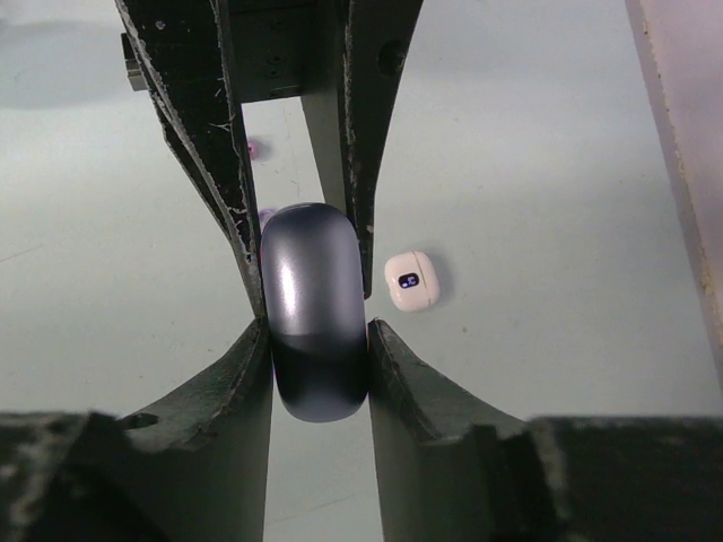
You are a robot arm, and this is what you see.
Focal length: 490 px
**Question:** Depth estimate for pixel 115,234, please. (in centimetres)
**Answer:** ~42.9 centimetres

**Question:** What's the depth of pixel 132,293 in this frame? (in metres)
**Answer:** ~0.421 metres

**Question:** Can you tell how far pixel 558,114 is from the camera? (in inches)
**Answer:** ~21.0 inches

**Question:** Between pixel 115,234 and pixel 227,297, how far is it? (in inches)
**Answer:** ~4.7 inches

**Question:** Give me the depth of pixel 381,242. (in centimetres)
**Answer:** ~46.9 centimetres

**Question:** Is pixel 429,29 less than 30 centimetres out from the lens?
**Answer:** no

